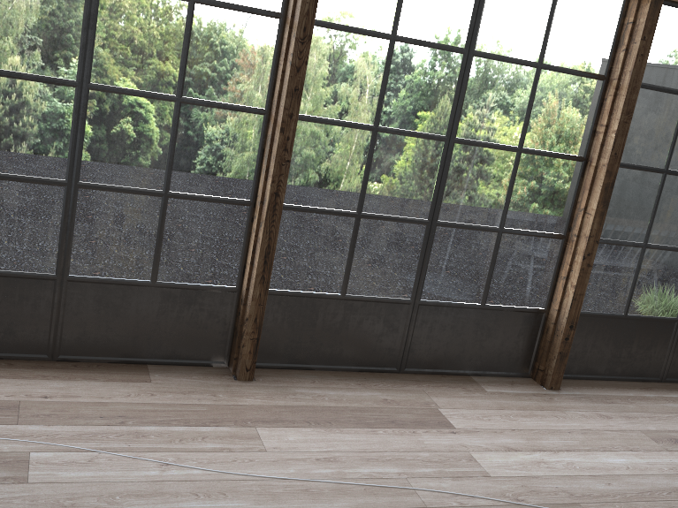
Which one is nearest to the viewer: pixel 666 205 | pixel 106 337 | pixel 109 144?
pixel 109 144

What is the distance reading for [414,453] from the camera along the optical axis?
11.1ft

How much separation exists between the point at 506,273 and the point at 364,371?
93 cm

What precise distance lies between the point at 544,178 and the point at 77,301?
8.01ft

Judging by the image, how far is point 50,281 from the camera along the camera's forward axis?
3.46m

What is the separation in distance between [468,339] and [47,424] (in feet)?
7.37

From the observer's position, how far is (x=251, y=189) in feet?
12.0

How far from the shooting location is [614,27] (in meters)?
4.03

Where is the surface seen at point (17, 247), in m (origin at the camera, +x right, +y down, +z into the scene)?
(-1.41, -0.03, 3.37)

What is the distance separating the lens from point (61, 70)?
3.22 metres

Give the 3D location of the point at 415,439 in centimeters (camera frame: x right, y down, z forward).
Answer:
(34, 82, 351)

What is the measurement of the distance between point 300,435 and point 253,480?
1.44 ft

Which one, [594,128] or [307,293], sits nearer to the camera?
[307,293]

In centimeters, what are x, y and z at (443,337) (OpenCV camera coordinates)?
(56, 45, 424)

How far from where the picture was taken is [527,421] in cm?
392

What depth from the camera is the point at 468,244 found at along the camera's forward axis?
4121 millimetres

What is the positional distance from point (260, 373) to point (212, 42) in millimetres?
1605

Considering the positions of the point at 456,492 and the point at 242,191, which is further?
the point at 242,191

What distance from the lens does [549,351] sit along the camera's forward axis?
441cm

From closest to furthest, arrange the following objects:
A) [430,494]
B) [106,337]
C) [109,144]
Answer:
1. [430,494]
2. [109,144]
3. [106,337]

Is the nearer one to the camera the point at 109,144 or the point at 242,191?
the point at 109,144

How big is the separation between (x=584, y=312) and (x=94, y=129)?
2.86m

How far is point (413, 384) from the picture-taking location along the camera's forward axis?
4102 mm
